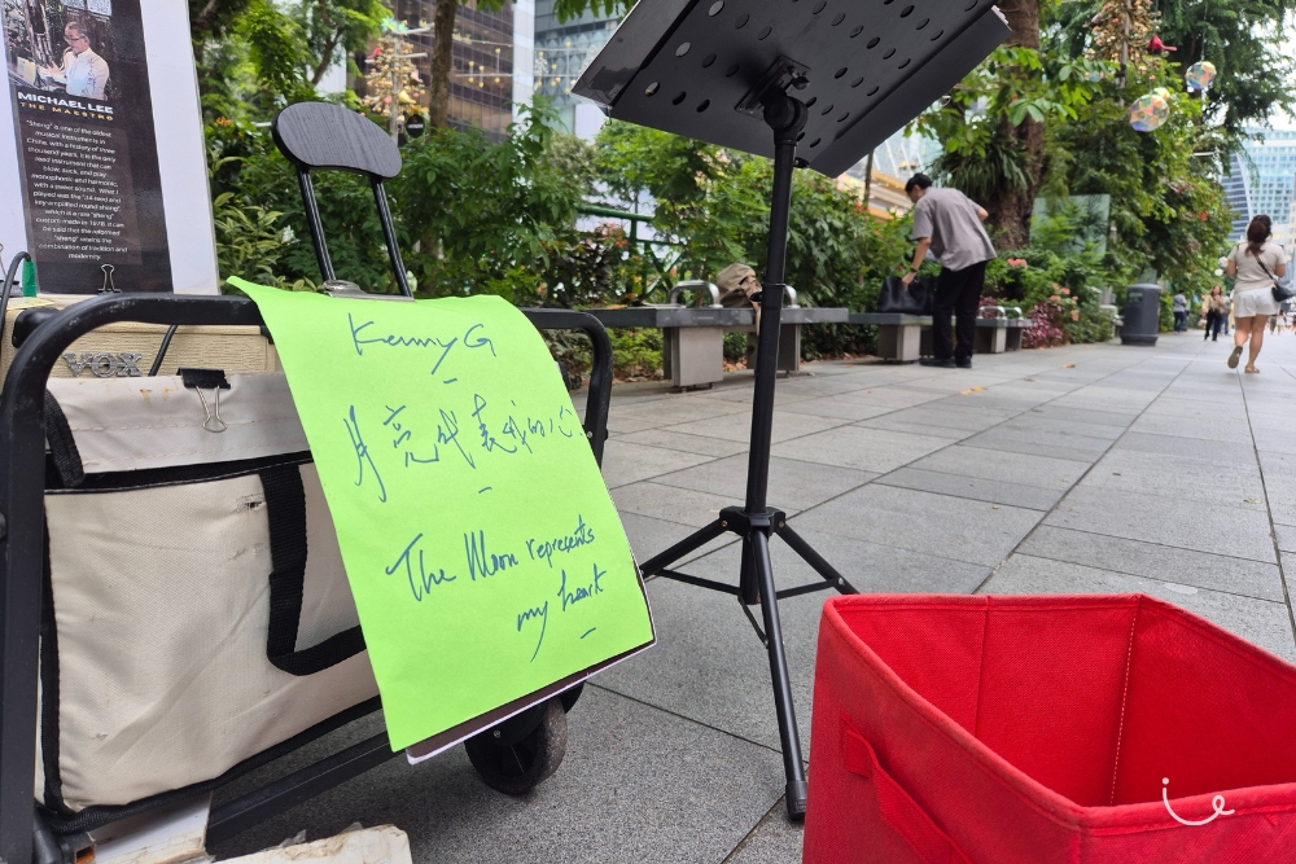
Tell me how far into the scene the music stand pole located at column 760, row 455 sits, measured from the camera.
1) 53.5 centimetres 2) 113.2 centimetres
2) 113.2 centimetres
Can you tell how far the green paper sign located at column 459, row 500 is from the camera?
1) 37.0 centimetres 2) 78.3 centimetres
2) 78.3 centimetres
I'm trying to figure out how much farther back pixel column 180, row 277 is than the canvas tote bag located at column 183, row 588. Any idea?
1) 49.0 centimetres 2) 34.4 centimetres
1) 49.0 centimetres
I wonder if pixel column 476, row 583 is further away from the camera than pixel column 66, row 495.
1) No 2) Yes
2) Yes
